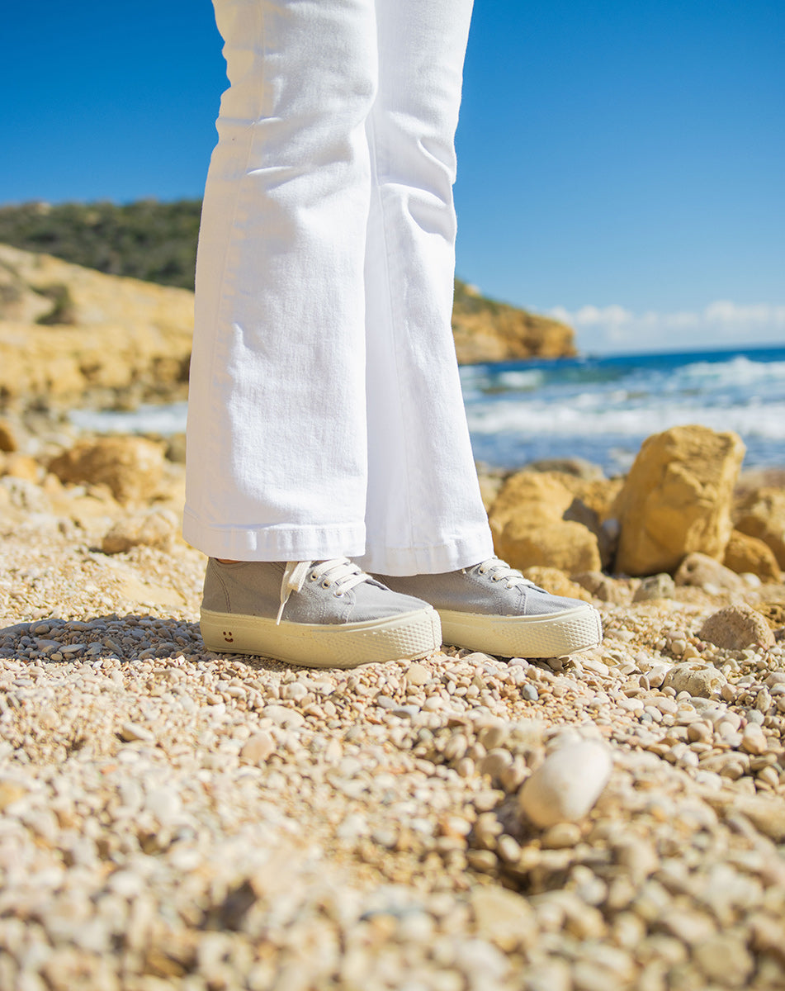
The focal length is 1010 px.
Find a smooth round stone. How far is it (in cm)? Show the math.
Location: (566, 784)
Edge pixels: (527, 817), (607, 747)
Apparent size = √((607 − 527)² + (817 − 747)²) = 106 px
Actual size ≈ 8.1 cm
Distance from the camera = focal length × actual size ÷ apparent size = 1010 × 8.1 ÷ 106 = 77.2 cm
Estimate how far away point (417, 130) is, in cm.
107.4
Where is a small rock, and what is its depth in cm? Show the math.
Location: (114, 466)
Edge pixels: (52, 462), (163, 470)
Apparent size = √((163 − 52)² + (470 − 462)²) = 111 px
Actual size ≈ 30.1 cm
Distance from the camera = focal length × actual size ÷ apparent size = 1010 × 30.1 ÷ 111 = 273.9 cm
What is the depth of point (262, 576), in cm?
105.1
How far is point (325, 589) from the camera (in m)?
1.039
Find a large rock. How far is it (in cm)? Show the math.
Location: (677, 500)
Edge pixels: (633, 573), (715, 434)
Apparent size = √((715 − 633)² + (573 − 434)²) = 161 px
Actual size ≈ 32.7 cm
Distance from the camera = focal length × actual size ÷ apparent size = 1010 × 32.7 ÷ 161 = 205.1 cm
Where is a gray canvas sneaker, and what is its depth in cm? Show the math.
Location: (314, 614)
Edge pixels: (202, 599), (440, 631)
Apparent size = √((440 − 202)² + (631 − 599)²) = 240 px
Actual size ≈ 24.8 cm
Distance from the camera = focal length × actual size ÷ apparent size = 1010 × 24.8 ÷ 240 = 104.4 cm
